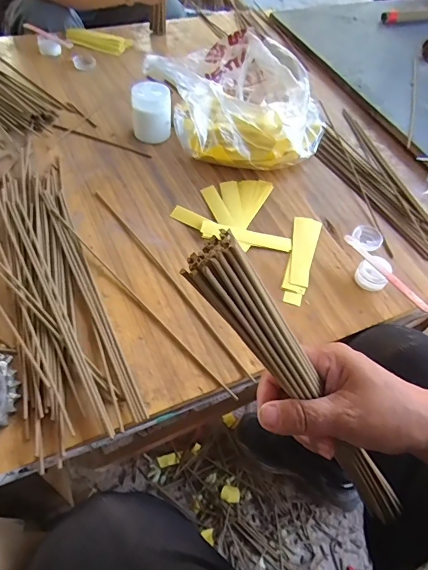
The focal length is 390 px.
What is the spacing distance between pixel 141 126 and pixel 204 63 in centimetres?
18.3

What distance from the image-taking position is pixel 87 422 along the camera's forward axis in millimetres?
348

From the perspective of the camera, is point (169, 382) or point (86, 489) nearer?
point (169, 382)

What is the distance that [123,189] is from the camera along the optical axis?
0.528 meters

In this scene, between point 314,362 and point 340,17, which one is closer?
point 314,362

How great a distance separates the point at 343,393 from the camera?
24.6cm

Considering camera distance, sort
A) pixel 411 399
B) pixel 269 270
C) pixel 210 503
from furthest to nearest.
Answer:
pixel 210 503 → pixel 269 270 → pixel 411 399

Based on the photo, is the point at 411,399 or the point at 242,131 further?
the point at 242,131

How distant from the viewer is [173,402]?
36.9 centimetres

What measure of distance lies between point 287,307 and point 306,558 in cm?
50.0

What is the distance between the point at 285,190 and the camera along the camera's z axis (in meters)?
0.553

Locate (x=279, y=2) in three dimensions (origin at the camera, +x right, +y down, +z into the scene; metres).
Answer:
(0.347, -1.494, 2.071)

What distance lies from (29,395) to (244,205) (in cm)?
33.7

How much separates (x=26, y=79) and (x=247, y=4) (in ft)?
5.659

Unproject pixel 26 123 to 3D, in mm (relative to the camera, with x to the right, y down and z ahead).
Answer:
(-276, -239, 578)

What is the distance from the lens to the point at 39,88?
2.108 ft

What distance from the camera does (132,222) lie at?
49.4 cm

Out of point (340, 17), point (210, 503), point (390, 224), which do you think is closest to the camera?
point (390, 224)

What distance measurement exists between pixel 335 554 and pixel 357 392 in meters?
0.595

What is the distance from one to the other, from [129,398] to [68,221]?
0.234 meters

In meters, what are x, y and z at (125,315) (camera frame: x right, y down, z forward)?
(-0.094, 0.032, 0.417)

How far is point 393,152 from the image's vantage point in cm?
60.8

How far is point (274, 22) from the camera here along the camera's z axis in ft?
2.736
